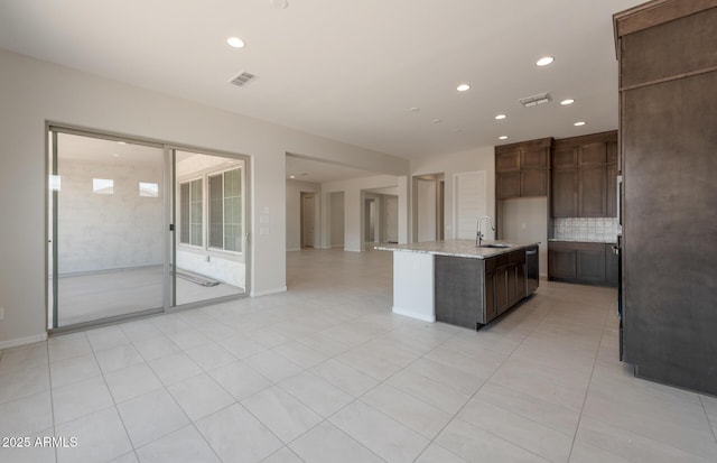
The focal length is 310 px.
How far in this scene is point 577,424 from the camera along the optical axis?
1871 millimetres

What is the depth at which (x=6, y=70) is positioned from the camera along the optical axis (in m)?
2.97

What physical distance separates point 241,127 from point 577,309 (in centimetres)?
551

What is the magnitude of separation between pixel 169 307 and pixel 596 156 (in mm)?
7617

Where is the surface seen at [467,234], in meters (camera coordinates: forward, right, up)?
(7.51, 2.66, -0.08)

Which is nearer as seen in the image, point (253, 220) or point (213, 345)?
point (213, 345)

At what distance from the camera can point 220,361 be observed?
2.72m

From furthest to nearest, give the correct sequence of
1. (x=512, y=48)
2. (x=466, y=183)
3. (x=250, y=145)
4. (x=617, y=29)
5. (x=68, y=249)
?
(x=466, y=183) > (x=250, y=145) > (x=68, y=249) > (x=512, y=48) > (x=617, y=29)

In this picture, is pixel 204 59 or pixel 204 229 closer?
pixel 204 59

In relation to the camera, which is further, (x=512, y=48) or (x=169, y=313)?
(x=169, y=313)

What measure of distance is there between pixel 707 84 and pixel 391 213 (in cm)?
1362

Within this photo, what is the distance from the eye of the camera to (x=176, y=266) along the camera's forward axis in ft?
14.5

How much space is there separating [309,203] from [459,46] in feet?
37.0

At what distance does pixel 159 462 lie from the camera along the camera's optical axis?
158 centimetres

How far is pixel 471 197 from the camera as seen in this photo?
7344 mm

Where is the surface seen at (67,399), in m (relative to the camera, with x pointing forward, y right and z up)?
(2.14, -2.02, -1.17)

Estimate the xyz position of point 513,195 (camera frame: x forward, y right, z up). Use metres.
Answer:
(6.59, 3.31, 0.77)

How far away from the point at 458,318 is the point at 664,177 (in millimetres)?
2196

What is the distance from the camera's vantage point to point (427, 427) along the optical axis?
72.5 inches

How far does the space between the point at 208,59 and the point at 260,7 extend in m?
1.09

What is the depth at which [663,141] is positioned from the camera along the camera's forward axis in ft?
7.35

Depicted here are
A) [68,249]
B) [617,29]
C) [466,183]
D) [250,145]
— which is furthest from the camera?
[466,183]

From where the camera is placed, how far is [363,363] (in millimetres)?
2672
